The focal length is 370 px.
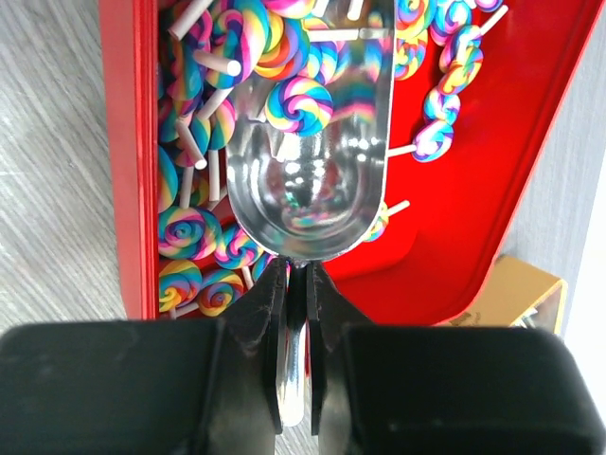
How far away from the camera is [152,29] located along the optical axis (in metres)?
0.079

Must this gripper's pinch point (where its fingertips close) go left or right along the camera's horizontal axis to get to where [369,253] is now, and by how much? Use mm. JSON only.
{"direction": "right", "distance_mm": 44}

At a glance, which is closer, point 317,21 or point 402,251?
point 317,21

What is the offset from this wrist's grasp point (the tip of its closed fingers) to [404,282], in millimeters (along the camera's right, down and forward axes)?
(67, 18, 88)

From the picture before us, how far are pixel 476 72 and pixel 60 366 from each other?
222 mm

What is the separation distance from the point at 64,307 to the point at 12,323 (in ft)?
0.059

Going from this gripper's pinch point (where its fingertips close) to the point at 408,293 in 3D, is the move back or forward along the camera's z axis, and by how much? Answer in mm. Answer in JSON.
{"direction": "forward", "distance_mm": 80}

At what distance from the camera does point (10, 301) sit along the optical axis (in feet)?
0.463

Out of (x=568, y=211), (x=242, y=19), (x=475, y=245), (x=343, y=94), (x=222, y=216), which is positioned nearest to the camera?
(x=242, y=19)

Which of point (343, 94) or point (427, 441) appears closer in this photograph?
point (427, 441)

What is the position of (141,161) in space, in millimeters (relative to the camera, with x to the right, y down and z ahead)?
(-39, -16, 88)

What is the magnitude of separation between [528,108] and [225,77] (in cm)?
15.1

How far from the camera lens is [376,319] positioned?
0.699ft

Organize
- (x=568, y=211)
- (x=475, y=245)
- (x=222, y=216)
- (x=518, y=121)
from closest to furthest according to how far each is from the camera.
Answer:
(x=222, y=216)
(x=518, y=121)
(x=475, y=245)
(x=568, y=211)

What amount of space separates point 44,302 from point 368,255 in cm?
17.1

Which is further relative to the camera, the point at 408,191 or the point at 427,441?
the point at 408,191

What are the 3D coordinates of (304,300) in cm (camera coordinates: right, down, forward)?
(0.0, 2.4, 12.2)

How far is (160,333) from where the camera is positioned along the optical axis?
34 millimetres

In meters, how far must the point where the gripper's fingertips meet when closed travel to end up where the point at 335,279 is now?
0.082

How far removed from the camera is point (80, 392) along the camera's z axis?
0.100ft

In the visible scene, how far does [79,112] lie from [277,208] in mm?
79

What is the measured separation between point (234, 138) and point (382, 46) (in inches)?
2.39

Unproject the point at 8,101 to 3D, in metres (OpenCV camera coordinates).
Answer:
(-0.097, -0.041, 0.121)

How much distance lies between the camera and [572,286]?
471 mm

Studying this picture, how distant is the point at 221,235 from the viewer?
16.1 cm

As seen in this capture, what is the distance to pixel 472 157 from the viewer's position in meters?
0.211

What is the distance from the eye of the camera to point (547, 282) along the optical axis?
0.303 m
